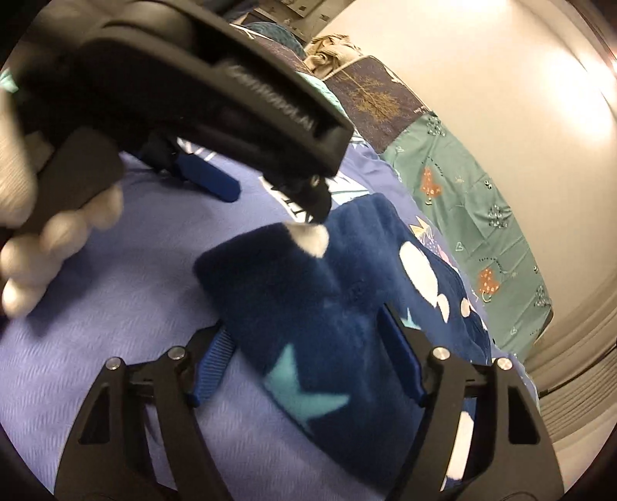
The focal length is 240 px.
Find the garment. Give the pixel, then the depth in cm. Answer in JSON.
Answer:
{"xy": [328, 308], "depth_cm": 11.1}

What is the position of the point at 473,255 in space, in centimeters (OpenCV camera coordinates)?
(80.2, 5.1, 95.7)

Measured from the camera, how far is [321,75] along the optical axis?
110.5 cm

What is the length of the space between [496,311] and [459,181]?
0.69 metres

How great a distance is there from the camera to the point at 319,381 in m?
0.09

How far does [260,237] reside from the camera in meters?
0.11

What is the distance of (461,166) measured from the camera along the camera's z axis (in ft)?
3.20

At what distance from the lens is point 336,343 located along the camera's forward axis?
10.1 cm

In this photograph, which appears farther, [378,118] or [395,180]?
[378,118]

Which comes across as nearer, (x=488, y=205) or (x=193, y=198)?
(x=193, y=198)

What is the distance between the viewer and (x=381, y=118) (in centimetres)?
105.7

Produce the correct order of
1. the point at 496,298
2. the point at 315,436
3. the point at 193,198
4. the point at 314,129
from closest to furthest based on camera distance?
the point at 314,129
the point at 315,436
the point at 193,198
the point at 496,298

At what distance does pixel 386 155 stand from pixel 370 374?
1.11 m

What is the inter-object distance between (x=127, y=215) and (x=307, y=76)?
0.78 metres

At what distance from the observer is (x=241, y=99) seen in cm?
4.7

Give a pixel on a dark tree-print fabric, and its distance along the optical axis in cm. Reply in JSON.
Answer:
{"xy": [374, 100], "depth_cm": 105.8}

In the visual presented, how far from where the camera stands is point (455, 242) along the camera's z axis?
3.219ft

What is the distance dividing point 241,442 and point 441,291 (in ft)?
0.74

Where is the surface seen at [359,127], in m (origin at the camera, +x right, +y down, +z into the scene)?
(0.250, -0.581, 1.059)
